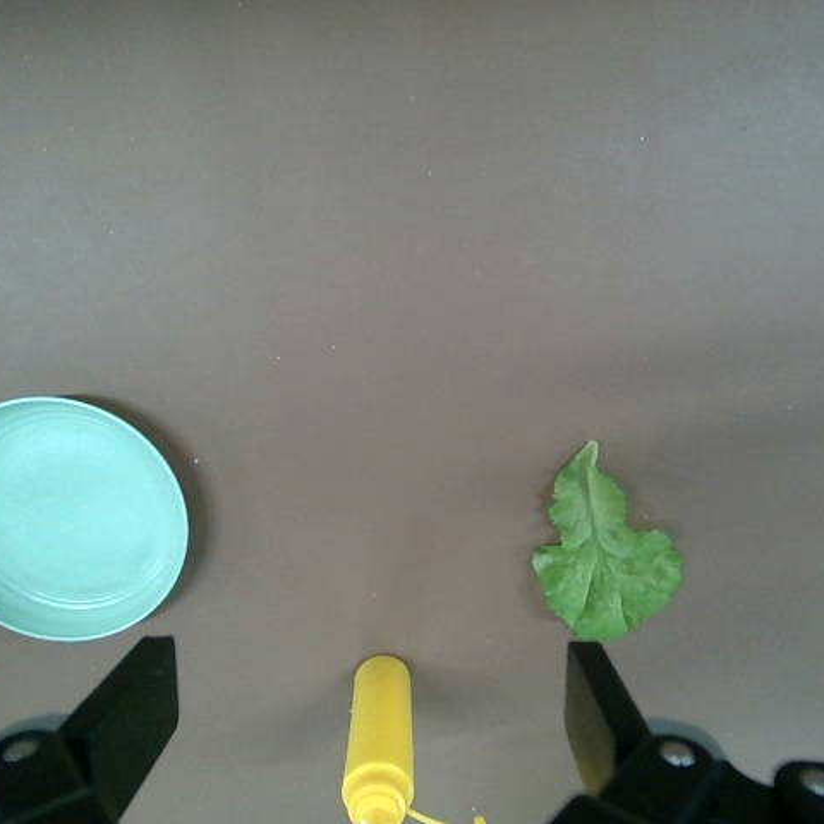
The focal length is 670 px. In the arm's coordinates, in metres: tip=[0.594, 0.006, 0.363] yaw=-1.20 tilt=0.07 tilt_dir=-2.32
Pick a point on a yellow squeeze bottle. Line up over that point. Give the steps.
Yellow squeeze bottle: at (376, 788)
Spot straight below the gripper: (389, 409)
Offset right in the picture ≈ -0.012 m
Offset up in the picture ≈ -0.222 m
Picture right, in the arm's axes = (cos(yaw), sin(yaw)) = (cos(-1.20), sin(-1.20)) = (0.362, -0.932)
Picture up, in the arm's axes = (-sin(yaw), cos(yaw)) = (0.932, 0.362)
Move = offset right × picture right + offset up × picture up = -0.012 × (0.362, -0.932) + (-0.222) × (0.932, 0.362) = (-0.211, -0.069) m
Target = tip + move = (0.594, 0.006) + (-0.211, -0.069) = (0.383, -0.063) m
Distance to move = √((-0.211)² + (-0.069)²) = 0.222 m
Already lined up (within 0.02 m)? 0.222 ≥ 0.02, so no
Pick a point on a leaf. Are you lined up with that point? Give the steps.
Leaf: at (610, 575)
Spot straight below the gripper: (389, 409)
Offset right in the picture ≈ 0.180 m
Offset up in the picture ≈ -0.142 m
Picture right, in the arm's axes = (cos(yaw), sin(yaw)) = (cos(-1.20), sin(-1.20)) = (0.362, -0.932)
Picture up, in the arm's axes = (-sin(yaw), cos(yaw)) = (0.932, 0.362)
Move = offset right × picture right + offset up × picture up = 0.180 × (0.362, -0.932) + (-0.142) × (0.932, 0.362) = (-0.067, -0.219) m
Target = tip + move = (0.594, 0.006) + (-0.067, -0.219) = (0.527, -0.213) m
Distance to move = √((-0.067)² + (-0.219)²) = 0.229 m
Lined up (within 0.02 m)? 0.229 ≥ 0.02, so no
